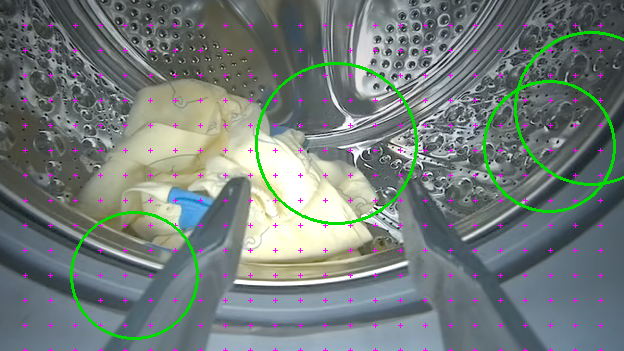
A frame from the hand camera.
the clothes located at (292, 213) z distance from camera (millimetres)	287
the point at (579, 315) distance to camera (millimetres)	147
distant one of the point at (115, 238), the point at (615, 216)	point at (115, 238)
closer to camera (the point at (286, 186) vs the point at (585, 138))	point at (585, 138)
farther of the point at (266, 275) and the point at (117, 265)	point at (266, 275)
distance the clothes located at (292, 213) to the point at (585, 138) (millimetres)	186
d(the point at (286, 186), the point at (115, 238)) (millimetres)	114
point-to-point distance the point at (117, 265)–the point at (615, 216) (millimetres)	244
